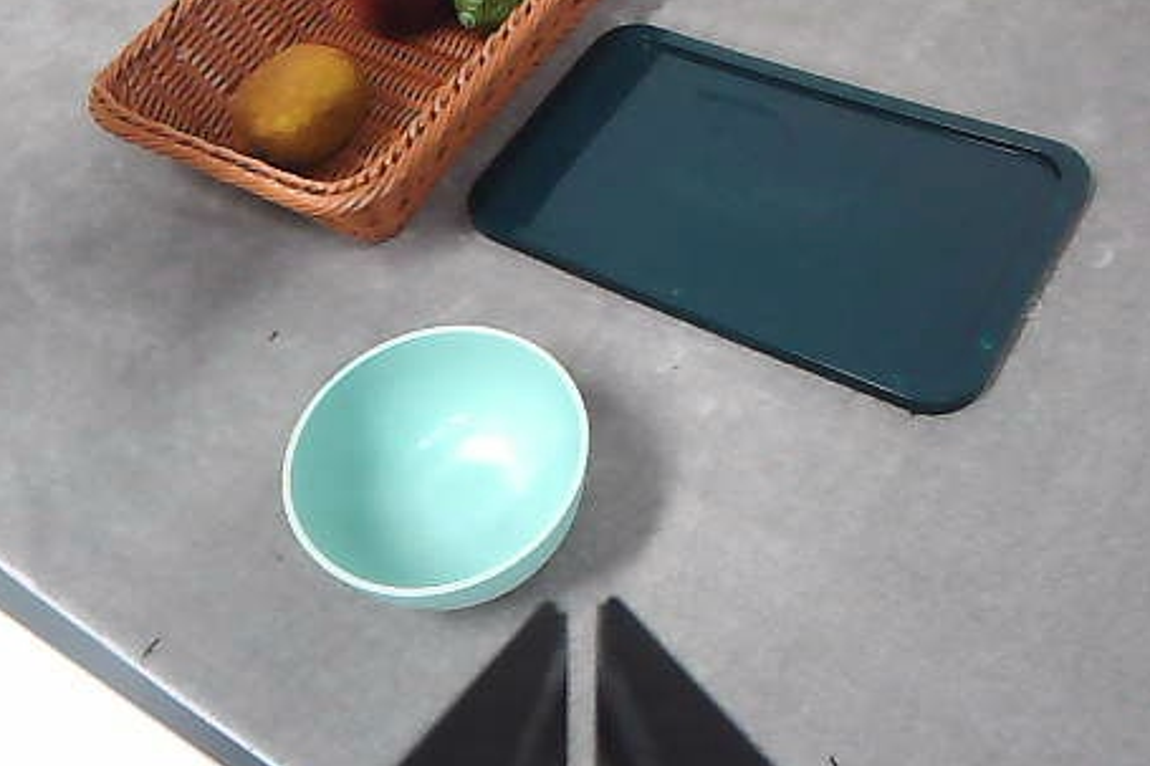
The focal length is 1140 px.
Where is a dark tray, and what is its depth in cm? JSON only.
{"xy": [868, 236], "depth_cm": 53.3}
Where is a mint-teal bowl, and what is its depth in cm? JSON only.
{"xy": [441, 451], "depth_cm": 48.7}
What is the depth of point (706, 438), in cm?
48.6
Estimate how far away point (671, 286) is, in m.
0.53
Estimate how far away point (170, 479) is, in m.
0.51
